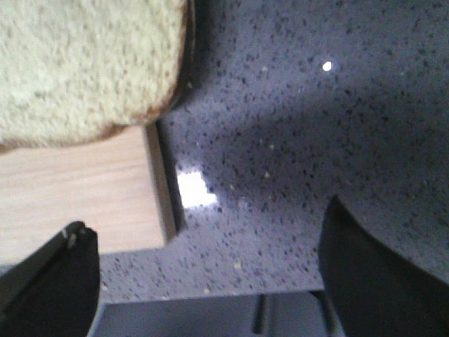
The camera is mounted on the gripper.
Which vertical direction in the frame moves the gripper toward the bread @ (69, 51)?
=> Up
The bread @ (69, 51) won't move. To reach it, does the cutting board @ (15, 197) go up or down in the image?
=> Up
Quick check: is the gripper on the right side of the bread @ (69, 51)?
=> Yes
